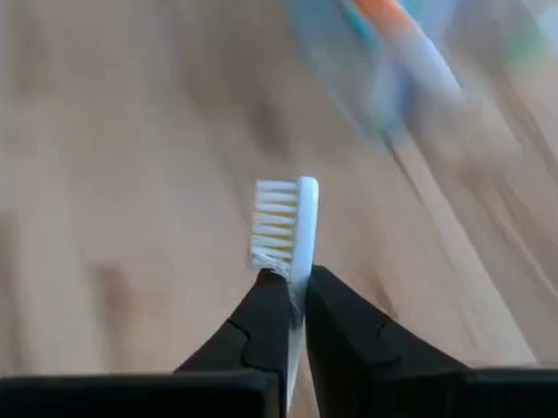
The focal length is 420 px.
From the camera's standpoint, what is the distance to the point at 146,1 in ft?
0.891

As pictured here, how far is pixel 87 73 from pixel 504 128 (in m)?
0.241

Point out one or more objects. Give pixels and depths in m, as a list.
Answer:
- loose toothbrush [293, 223]: 0.104 m

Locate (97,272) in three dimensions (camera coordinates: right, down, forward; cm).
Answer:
(-9.4, 3.3, 21.1)

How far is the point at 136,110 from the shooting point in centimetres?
24.3

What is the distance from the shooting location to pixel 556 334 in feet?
0.560

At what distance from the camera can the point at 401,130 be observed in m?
0.212

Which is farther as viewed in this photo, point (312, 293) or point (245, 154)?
point (245, 154)

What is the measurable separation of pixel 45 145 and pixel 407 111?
0.208 meters

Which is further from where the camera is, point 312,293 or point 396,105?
point 396,105

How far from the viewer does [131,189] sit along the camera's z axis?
22.5 cm

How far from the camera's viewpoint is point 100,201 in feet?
0.740

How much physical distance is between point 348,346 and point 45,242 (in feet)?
0.687

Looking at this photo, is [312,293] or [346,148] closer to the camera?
[312,293]

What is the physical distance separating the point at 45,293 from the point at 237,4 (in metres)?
0.202

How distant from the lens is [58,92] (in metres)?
0.258

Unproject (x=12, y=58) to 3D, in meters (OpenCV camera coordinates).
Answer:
(-0.182, -0.103, 0.275)

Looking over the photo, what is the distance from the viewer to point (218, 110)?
234mm
